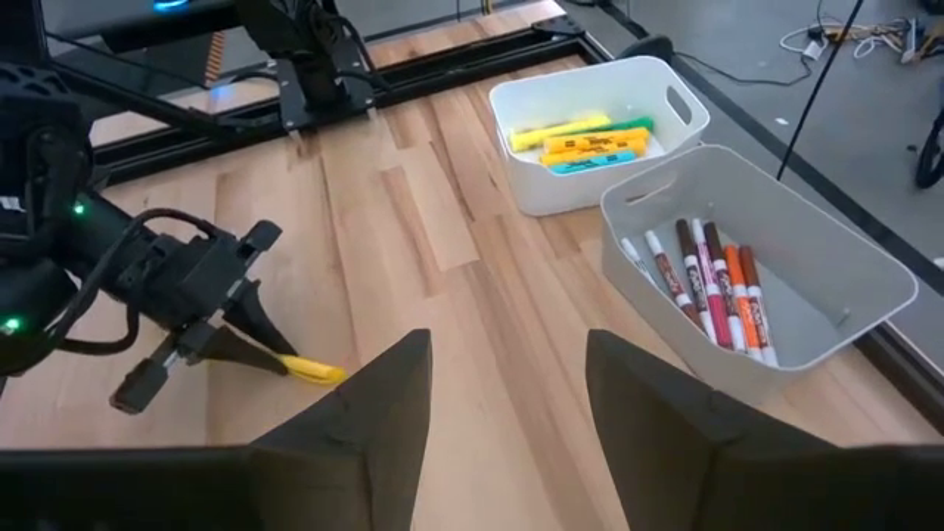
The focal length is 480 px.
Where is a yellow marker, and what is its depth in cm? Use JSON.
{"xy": [528, 139], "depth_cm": 55.4}
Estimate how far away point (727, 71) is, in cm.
208.4
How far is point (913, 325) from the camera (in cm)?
124.4
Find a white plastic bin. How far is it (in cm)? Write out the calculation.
Location: (837, 286)
Edges: (656, 166), (832, 353)
Span in the image = sqrt((832 - 656)^2 + (353 - 166)^2) = 257 px
Actual span: about 20.4 cm
Depth = focal length * actual span / span in the image = 480 * 20.4 / 257 = 38.1 cm
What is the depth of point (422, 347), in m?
0.092
